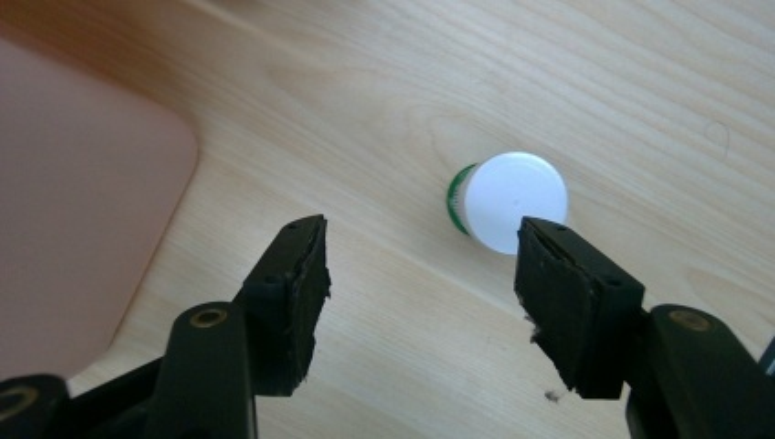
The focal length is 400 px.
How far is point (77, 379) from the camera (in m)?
0.21
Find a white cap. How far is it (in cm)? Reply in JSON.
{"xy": [512, 187], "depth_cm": 15.1}
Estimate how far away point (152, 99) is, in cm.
20.6
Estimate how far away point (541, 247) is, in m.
0.09
